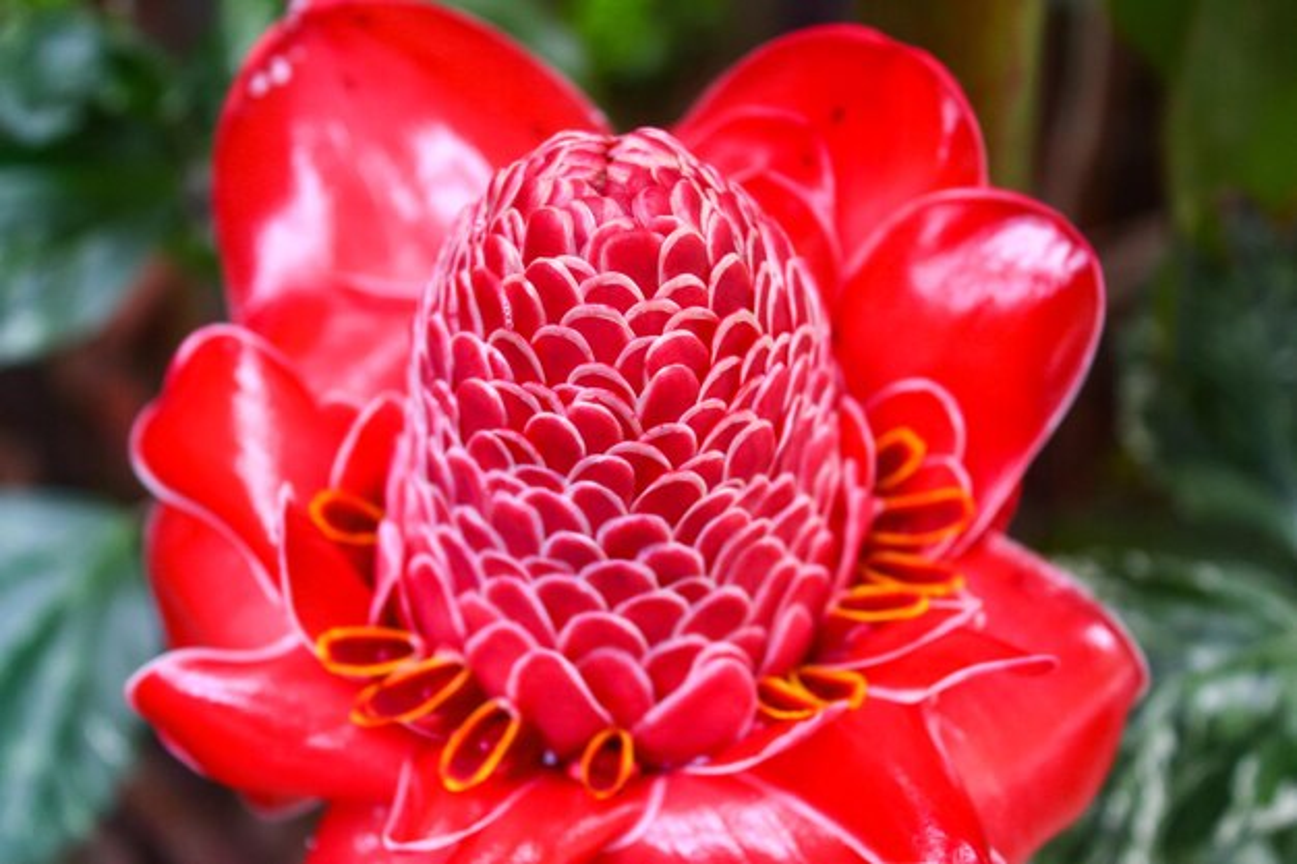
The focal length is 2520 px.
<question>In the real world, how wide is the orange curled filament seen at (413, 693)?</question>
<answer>0.6 centimeters.</answer>
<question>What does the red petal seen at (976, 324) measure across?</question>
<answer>3.0 centimeters.</answer>
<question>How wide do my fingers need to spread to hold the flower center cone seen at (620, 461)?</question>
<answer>4.8 centimeters.</answer>
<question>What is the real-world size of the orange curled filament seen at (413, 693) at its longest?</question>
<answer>1.3 centimeters.</answer>
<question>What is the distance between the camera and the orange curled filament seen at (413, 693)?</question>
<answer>27.4 centimeters.</answer>
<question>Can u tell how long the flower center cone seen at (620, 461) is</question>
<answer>6.7 centimeters.</answer>
